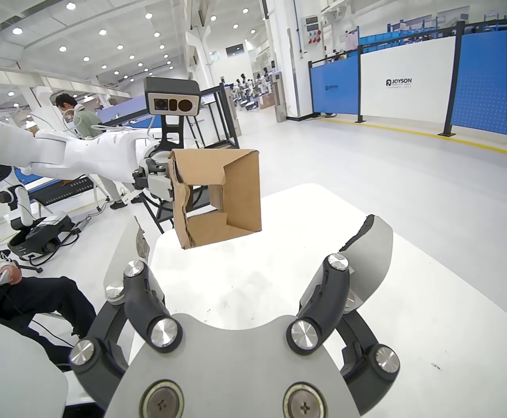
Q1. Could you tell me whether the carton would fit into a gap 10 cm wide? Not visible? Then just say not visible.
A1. Yes

